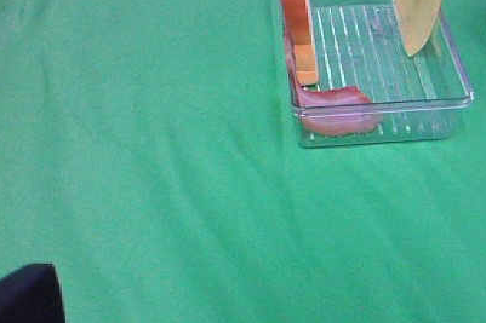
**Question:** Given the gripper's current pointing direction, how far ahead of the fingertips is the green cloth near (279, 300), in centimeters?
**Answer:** 21.9cm

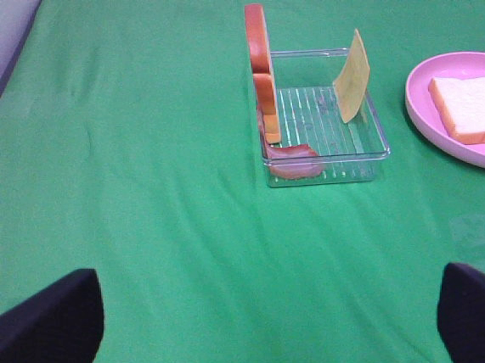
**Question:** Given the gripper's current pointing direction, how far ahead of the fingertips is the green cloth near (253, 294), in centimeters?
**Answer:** 21.8cm

